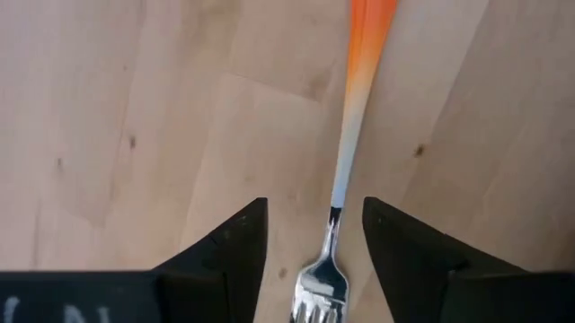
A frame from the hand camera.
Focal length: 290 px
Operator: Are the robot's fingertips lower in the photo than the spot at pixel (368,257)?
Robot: No.
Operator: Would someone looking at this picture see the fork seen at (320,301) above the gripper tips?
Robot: No.
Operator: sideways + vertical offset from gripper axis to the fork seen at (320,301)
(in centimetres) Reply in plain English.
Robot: Needs 0.5 cm right and 5.9 cm down to point at the fork seen at (320,301).
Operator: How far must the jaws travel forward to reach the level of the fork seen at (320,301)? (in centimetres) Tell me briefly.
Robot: Estimated 1.6 cm.
